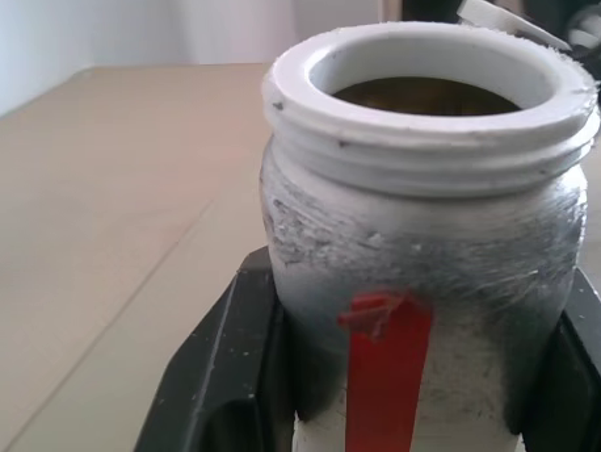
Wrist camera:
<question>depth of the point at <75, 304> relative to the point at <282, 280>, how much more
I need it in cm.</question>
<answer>29.3 cm</answer>
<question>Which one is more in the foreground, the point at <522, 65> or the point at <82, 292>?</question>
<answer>the point at <522, 65></answer>
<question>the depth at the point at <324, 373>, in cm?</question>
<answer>7.0 cm</answer>
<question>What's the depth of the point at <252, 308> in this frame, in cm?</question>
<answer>7.1 cm</answer>
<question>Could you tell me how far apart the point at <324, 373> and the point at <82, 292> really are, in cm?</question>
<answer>34.0 cm</answer>
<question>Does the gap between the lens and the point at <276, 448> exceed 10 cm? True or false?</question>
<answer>false</answer>
